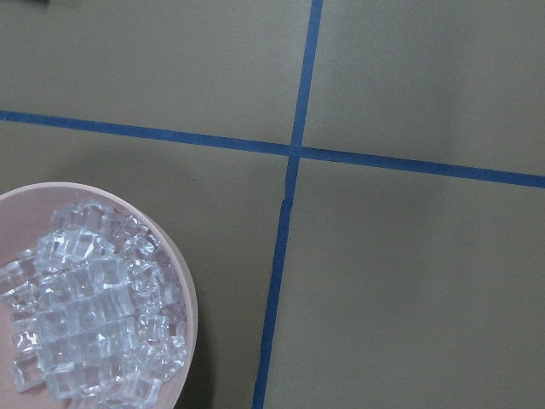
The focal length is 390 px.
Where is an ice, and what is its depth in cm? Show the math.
Pixel: (25, 371)
Edge pixels: (21, 354), (32, 387)
Apparent size = √((32 - 21)² + (387 - 354)²) = 35 px
Physical size ≈ 2.8 cm
Distance = focal length × physical size / apparent size = 390 × 2.8 / 35 = 31.2 cm
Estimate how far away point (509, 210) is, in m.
0.334
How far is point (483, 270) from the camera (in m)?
0.334
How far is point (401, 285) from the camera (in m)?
0.340
